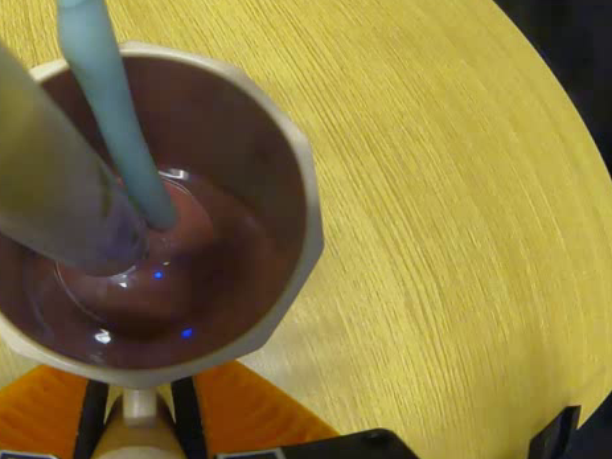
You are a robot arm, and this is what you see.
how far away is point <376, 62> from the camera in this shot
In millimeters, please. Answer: Roughly 337 mm
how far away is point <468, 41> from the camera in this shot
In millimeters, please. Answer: Roughly 394 mm
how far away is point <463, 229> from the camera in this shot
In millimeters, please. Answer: Roughly 329 mm
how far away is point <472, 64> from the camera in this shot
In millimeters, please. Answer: Roughly 385 mm
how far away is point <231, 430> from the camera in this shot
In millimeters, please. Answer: Roughly 84 mm
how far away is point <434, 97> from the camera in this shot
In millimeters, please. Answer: Roughly 351 mm
